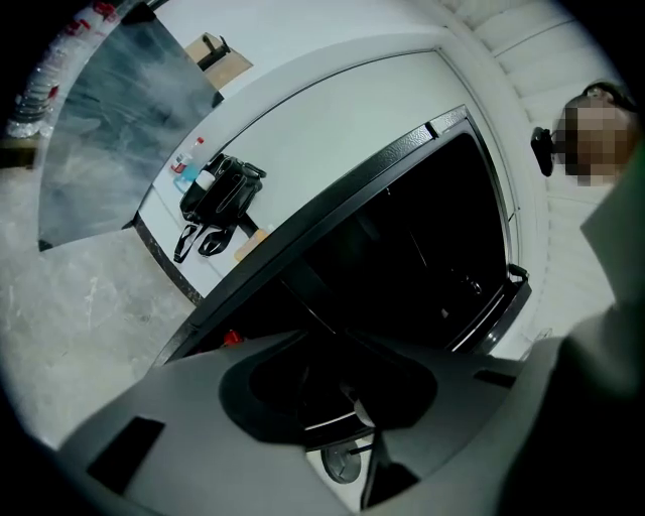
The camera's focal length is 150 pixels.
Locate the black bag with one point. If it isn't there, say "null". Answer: 218,191
